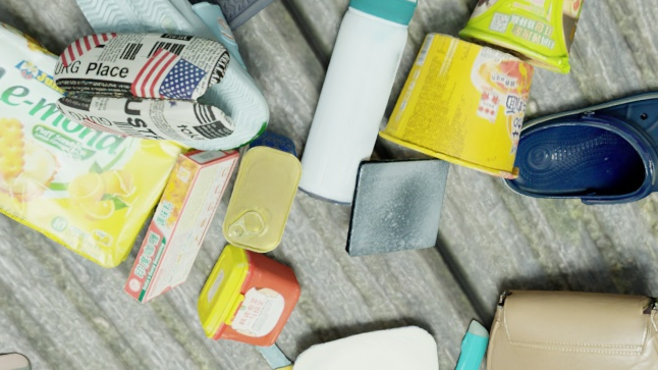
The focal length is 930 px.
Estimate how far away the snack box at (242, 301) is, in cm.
94.9
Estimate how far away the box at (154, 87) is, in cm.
79.5
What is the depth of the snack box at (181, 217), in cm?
90.4
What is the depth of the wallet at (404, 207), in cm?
94.4
